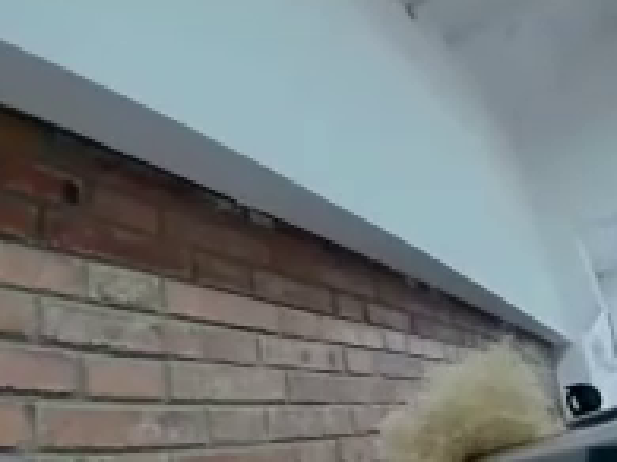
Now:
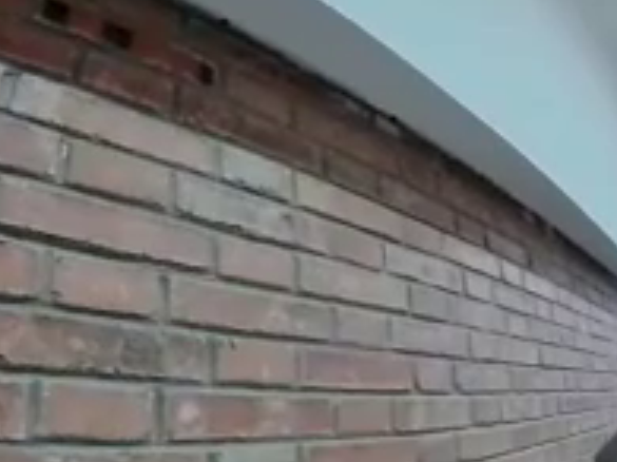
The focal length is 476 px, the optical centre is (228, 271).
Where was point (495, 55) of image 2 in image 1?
[367, 138]
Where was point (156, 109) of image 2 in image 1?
[19, 236]
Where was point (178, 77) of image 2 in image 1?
[42, 200]
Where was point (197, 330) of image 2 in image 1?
[66, 454]
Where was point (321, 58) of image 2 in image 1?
[186, 168]
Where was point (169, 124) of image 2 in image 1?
[33, 250]
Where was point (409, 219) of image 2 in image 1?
[285, 308]
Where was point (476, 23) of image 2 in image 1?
[348, 109]
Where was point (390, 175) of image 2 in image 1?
[264, 267]
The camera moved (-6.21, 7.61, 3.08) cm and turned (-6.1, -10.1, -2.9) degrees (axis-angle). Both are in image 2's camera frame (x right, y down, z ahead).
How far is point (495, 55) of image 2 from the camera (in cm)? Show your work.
Same point in image 1: (367, 138)
Lens distortion: too large to triangulate
Depth: about 88.1 cm
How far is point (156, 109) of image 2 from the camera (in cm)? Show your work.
Same point in image 1: (19, 236)
Lens distortion: too large to triangulate
Depth: about 52.8 cm
